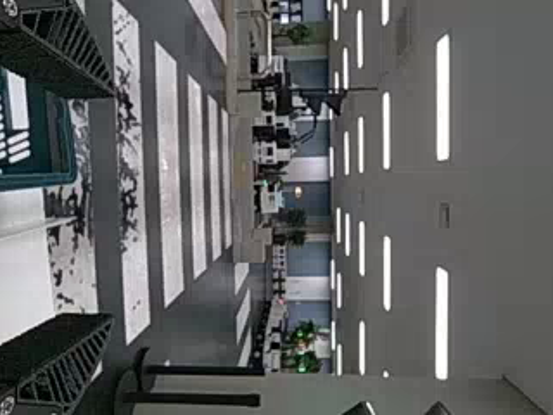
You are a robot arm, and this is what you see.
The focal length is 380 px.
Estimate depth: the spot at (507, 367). ~9.5 feet
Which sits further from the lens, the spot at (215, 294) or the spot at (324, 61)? the spot at (324, 61)
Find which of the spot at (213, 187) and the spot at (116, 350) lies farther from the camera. the spot at (213, 187)
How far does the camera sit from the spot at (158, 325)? ~9.8 feet
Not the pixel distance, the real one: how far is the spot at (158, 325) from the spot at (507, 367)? ~8.9 feet
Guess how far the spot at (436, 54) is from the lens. ~13.5 feet
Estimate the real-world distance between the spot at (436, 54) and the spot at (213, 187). ~10.1 feet
